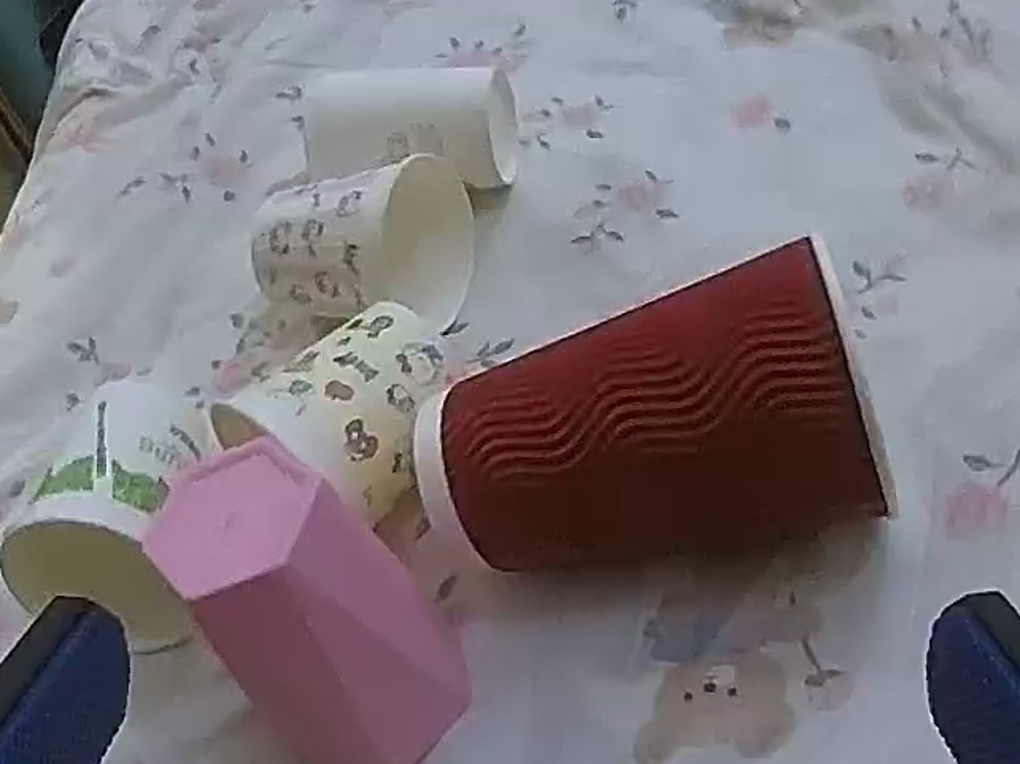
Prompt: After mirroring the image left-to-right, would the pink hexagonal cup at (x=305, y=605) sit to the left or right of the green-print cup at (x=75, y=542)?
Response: left

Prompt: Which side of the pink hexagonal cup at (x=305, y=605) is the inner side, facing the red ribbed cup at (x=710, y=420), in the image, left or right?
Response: right

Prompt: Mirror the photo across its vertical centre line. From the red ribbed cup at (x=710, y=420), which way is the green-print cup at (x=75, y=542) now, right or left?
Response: right

